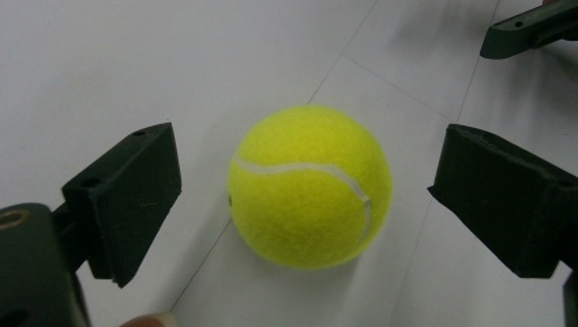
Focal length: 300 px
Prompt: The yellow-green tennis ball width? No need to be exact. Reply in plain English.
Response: 6 centimeters or so.

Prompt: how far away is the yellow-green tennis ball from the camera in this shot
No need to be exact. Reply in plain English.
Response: Maybe 9 centimeters.

